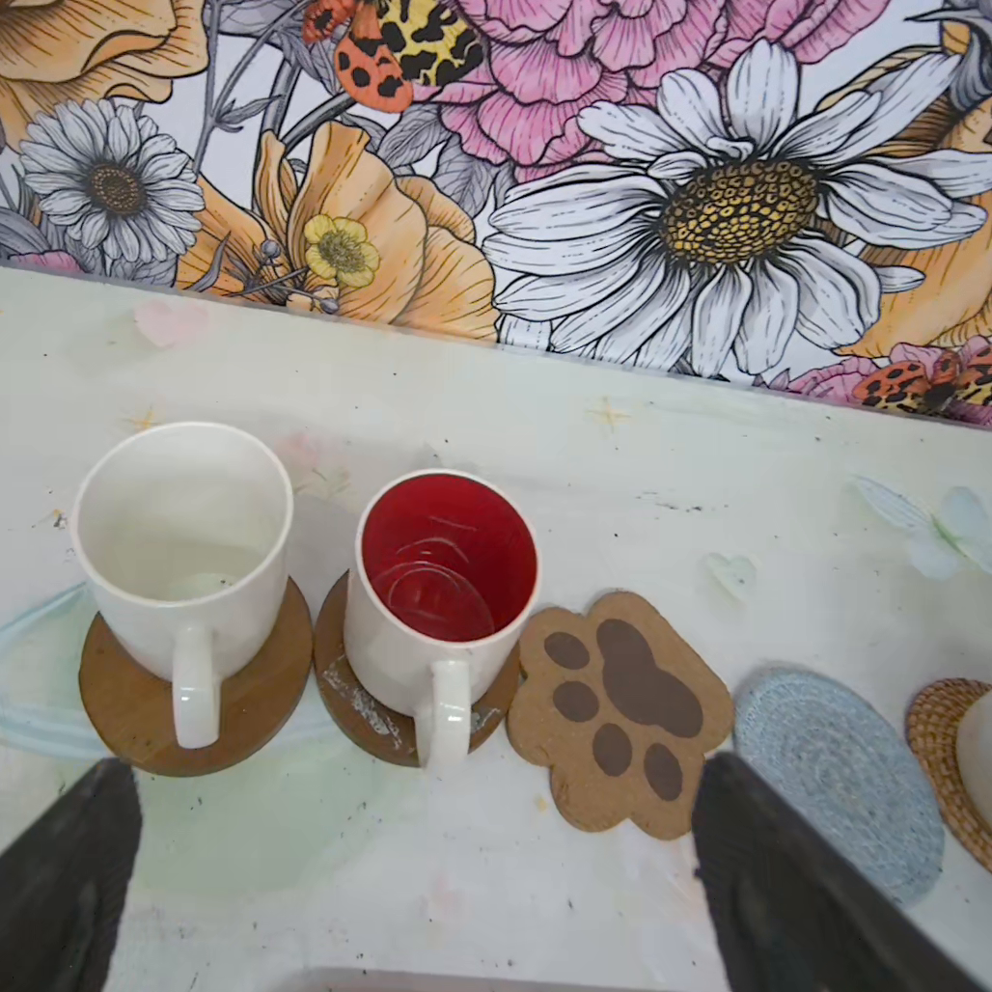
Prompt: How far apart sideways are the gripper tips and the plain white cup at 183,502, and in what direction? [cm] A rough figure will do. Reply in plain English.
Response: Taken left-right from the claw, the plain white cup at 183,502 is located 11 cm to the left.

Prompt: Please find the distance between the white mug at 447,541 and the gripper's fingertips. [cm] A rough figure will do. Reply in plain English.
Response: The white mug at 447,541 lies roughly 25 cm from the fingertips.

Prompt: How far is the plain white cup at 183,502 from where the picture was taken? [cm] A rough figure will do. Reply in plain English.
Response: The plain white cup at 183,502 has a depth from the camera of 30 cm.

